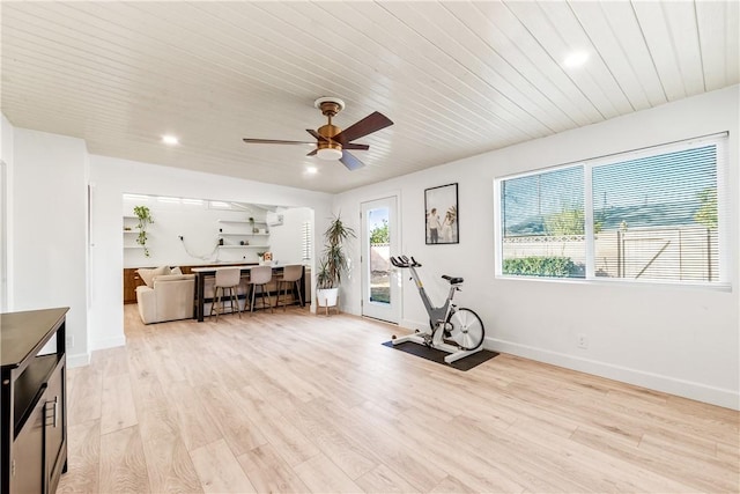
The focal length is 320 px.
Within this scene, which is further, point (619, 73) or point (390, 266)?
point (390, 266)

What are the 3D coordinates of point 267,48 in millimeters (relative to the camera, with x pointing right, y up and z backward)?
(-605, 1175, -1888)

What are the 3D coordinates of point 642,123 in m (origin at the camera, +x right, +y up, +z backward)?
(2.43, 1.10, -2.85)

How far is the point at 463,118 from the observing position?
2.95 m

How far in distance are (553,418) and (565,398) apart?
0.41 meters

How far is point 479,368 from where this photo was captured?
131 inches

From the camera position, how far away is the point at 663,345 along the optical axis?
2736mm

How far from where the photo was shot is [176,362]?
11.7ft

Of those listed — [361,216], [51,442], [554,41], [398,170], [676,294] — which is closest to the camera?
[51,442]

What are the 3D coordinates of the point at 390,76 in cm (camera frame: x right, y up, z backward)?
(14, 118, -222)

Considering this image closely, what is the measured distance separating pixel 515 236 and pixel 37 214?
16.9 feet

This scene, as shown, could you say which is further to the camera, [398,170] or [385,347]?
[398,170]

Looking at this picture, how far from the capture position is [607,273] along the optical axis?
3150 mm

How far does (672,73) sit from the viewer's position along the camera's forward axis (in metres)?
2.26

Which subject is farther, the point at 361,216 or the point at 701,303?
the point at 361,216

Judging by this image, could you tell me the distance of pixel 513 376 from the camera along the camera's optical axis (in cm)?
310

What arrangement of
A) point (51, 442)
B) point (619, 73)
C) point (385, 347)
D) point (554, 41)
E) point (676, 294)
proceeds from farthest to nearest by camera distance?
1. point (385, 347)
2. point (676, 294)
3. point (619, 73)
4. point (554, 41)
5. point (51, 442)

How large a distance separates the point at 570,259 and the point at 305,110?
3.05 metres

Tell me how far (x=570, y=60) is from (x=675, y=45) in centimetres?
58

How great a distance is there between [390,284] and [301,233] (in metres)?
3.65

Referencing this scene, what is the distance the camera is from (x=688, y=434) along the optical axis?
2.12 metres

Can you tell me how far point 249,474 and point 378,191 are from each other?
446 cm

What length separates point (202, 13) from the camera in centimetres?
161
